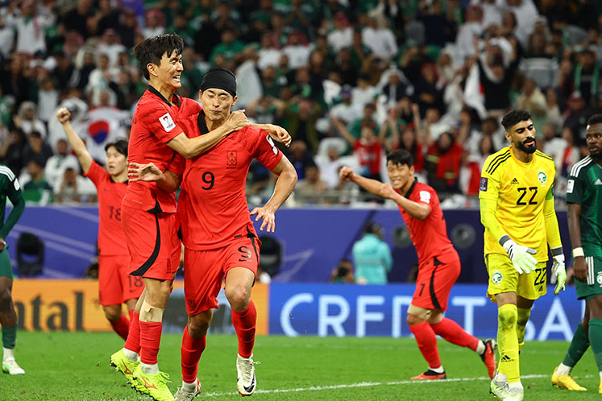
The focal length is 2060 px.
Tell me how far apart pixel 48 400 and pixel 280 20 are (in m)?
29.7

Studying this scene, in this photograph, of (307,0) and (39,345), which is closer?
(39,345)

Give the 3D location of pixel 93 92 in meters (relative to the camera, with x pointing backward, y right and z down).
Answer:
(-44.18, -4.45, -2.33)

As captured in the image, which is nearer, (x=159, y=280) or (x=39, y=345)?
(x=159, y=280)

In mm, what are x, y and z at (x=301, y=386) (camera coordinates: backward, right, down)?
(-20855, 0, 1883)

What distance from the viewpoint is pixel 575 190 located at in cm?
2005

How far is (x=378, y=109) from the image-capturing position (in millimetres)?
41871

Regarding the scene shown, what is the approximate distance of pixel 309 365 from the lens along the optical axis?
25372 mm

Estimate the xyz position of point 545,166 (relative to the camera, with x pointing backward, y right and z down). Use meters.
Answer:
(-19.01, 2.26, -0.32)

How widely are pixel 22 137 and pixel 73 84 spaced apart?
9.90 feet

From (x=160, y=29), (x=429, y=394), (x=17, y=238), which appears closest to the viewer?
(x=429, y=394)

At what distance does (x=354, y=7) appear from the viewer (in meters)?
47.8

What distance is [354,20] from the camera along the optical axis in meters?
47.5

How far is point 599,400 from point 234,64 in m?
27.4

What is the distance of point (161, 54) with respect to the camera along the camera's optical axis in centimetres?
1598

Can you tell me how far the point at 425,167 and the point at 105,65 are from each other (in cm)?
932

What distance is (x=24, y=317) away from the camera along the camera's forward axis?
36.7 m

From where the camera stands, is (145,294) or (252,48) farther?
(252,48)

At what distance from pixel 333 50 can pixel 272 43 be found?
1356mm

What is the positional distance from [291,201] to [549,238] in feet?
61.5

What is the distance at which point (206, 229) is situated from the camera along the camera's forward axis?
51.5 ft

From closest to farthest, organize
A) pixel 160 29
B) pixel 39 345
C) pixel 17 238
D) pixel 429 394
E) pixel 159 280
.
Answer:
pixel 159 280, pixel 429 394, pixel 39 345, pixel 17 238, pixel 160 29

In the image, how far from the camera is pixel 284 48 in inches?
1777
